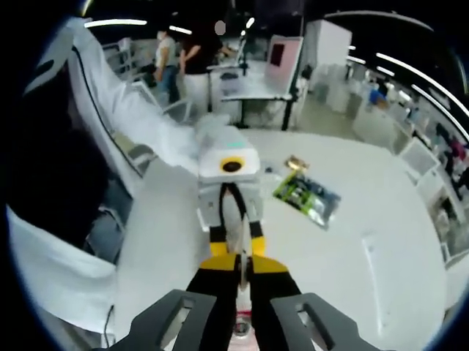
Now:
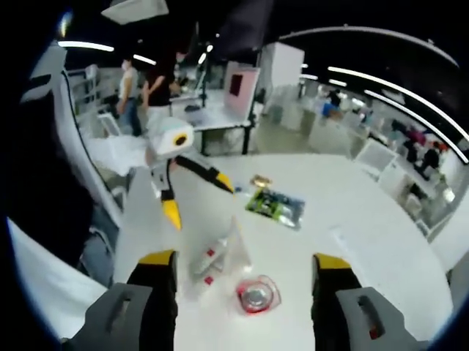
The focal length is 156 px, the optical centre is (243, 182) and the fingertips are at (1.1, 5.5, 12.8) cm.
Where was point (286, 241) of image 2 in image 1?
[313, 240]
